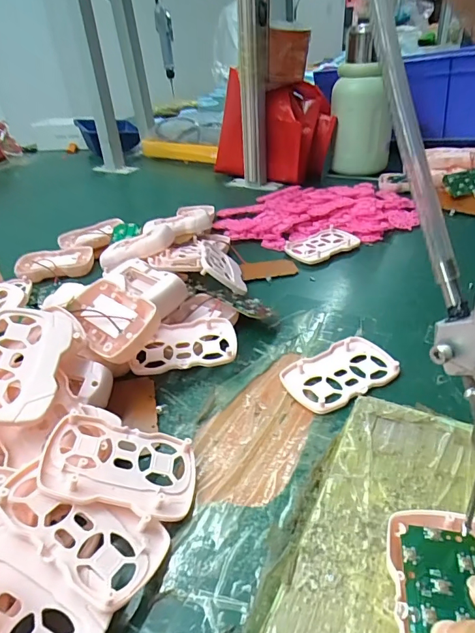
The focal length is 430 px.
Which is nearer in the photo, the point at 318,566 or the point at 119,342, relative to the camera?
the point at 318,566

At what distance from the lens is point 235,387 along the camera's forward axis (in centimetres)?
34.1

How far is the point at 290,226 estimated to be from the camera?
1.849 ft

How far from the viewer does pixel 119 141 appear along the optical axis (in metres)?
0.871

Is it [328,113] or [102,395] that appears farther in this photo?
[328,113]

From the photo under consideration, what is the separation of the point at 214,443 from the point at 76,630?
0.424 ft

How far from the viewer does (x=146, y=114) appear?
0.944m

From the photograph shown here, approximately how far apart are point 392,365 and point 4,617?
0.933 feet

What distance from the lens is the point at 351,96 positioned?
0.668 metres

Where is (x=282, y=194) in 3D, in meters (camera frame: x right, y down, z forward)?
(0.068, -0.186, 0.659)

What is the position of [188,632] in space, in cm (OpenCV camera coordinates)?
(-2.3, 14.9, 20.2)

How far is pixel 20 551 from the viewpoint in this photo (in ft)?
0.679

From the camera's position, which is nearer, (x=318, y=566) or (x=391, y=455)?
(x=318, y=566)

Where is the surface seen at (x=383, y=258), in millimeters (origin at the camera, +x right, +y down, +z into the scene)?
(171, -68, 502)

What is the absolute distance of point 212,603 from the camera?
0.211 metres

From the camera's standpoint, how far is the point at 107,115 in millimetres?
862

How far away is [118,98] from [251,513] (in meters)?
0.969

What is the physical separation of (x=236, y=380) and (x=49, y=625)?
0.196 m

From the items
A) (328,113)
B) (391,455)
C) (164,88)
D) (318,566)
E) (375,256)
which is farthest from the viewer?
(164,88)

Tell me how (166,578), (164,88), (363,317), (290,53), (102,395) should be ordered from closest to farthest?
1. (166,578)
2. (102,395)
3. (363,317)
4. (290,53)
5. (164,88)

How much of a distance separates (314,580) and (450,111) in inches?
34.15

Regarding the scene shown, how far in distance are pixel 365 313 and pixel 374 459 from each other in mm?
189

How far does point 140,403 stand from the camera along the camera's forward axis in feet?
1.072
